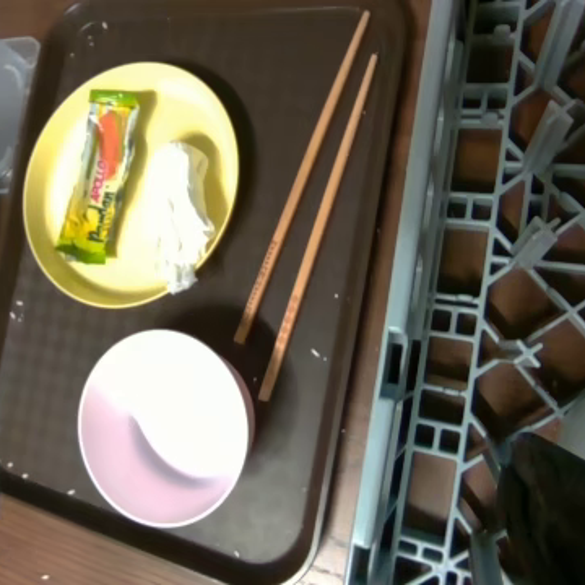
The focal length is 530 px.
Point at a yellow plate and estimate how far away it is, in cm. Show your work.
Pixel: (182, 108)
Endpoints: (91, 304), (170, 67)
Apparent size = √((170 − 91)² + (304 − 67)²) = 250 px
Real size ≈ 18.6 cm
Distance from the camera = focal length × real size ÷ apparent size = 530 × 18.6 ÷ 250 = 39.4 cm
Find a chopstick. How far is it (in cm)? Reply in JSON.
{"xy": [366, 82], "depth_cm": 34.4}
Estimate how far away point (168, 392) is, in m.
0.365
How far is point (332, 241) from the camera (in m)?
0.344
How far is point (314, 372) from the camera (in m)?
0.338
